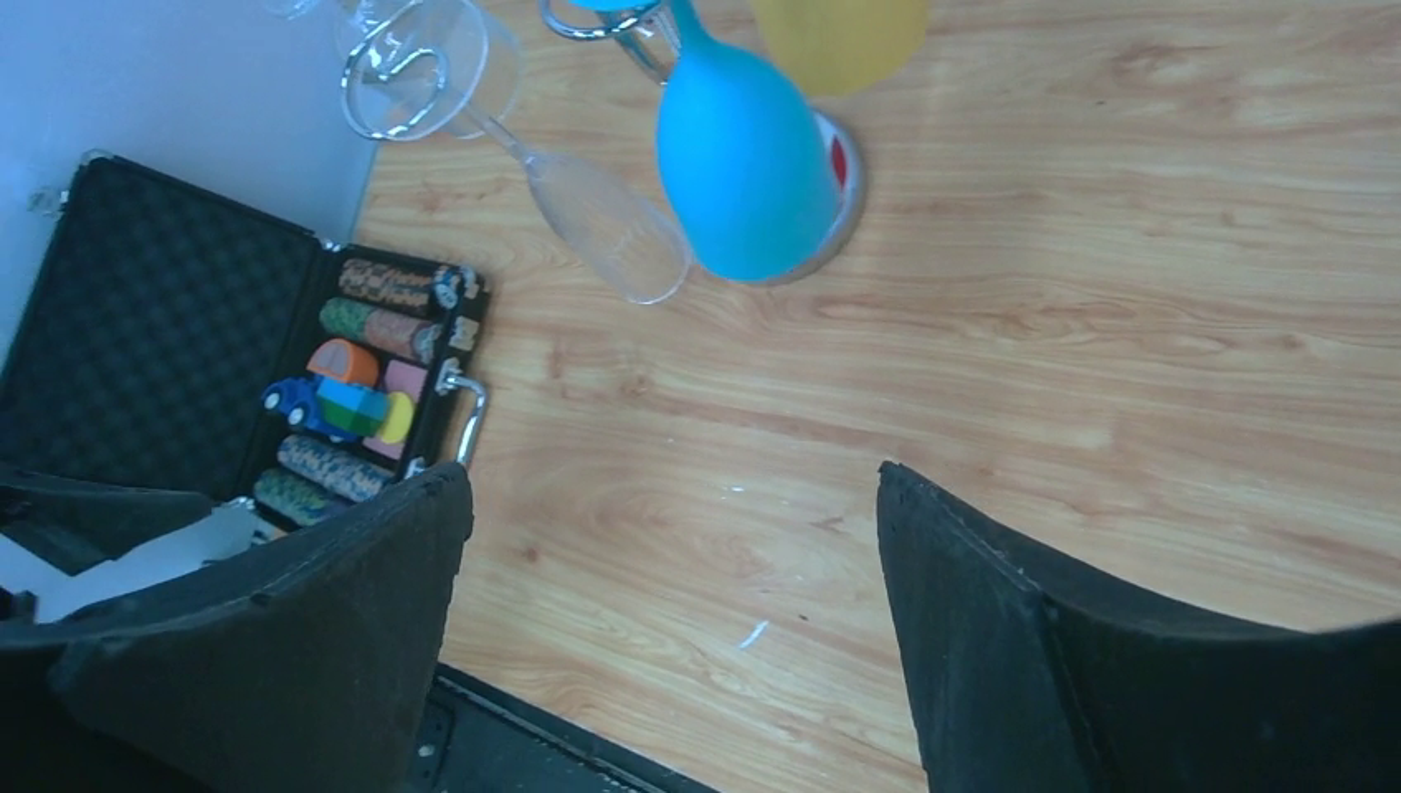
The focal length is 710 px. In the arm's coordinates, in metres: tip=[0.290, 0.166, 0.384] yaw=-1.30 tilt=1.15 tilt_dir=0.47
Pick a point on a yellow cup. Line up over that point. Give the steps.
Yellow cup: at (843, 42)
Going straight down, the gripper lands at: (921, 533)
Gap right in the picture ≈ 0.012 m, ignoring height (the point only appears left of the landing spot because of the viewpoint)
Gap up in the picture ≈ 0.225 m
Picture right, in the arm's axes = (cos(yaw), sin(yaw)) = (cos(-1.30), sin(-1.30)) = (0.267, -0.964)
Picture up, in the arm's axes = (-sin(yaw), cos(yaw)) = (0.964, 0.267)
Move = gap right * picture right + gap up * picture up = 0.012 * (0.267, -0.964) + 0.225 * (0.964, 0.267) = (0.220, 0.049) m
Goal = tip + move = (0.290, 0.166) + (0.220, 0.049) = (0.510, 0.215) m
Distance to move = sqrt(0.220^2 + 0.049^2) = 0.225 m
Lined up already (within 0.02 m)? 0.225 >= 0.02, so no
